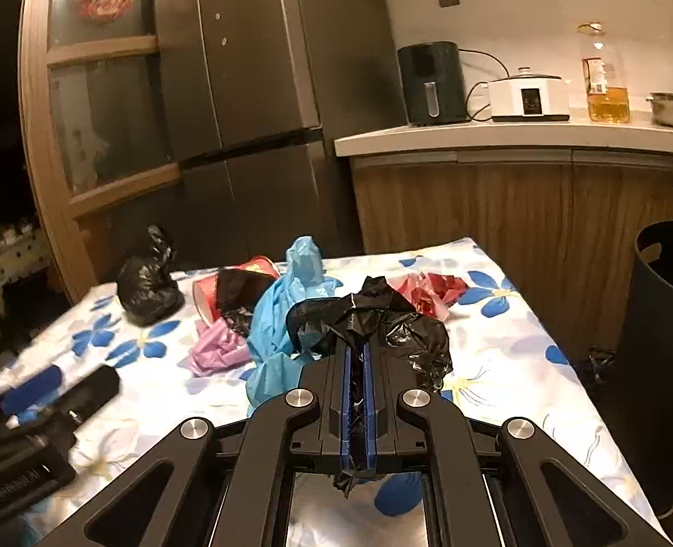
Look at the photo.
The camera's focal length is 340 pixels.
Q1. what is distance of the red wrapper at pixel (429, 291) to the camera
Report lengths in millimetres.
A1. 287

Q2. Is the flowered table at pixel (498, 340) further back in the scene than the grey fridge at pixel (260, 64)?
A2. no

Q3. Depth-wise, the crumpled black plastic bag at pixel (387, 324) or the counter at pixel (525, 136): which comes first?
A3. crumpled black plastic bag

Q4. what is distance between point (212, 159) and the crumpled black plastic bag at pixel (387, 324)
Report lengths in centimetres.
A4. 114.0

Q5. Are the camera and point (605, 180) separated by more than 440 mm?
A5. yes

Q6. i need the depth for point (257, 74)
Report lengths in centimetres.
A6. 81.1

